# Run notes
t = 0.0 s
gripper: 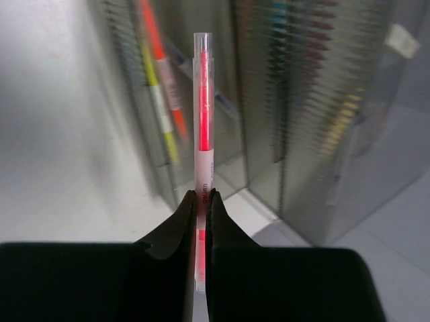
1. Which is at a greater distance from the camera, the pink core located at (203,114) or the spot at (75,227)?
spot at (75,227)
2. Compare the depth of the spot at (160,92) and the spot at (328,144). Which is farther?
spot at (160,92)
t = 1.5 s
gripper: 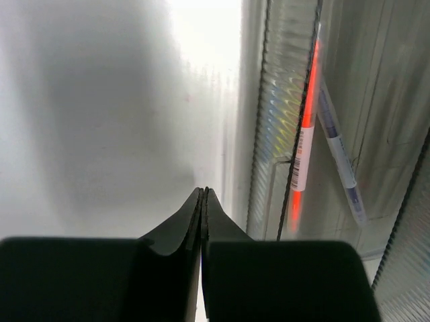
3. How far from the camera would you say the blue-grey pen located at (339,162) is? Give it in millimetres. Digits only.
192
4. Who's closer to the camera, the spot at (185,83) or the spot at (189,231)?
spot at (189,231)
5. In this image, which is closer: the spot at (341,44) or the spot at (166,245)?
spot at (166,245)
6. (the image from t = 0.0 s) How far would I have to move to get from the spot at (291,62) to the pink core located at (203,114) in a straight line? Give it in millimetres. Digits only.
67
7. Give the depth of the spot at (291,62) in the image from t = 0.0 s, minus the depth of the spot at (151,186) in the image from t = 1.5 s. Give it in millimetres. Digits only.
-27
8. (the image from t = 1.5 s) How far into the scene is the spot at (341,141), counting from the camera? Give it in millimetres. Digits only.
185
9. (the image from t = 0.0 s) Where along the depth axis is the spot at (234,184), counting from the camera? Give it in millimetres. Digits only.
379
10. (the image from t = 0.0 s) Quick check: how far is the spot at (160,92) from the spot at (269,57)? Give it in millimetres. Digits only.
109
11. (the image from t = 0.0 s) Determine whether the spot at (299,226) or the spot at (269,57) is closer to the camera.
spot at (269,57)
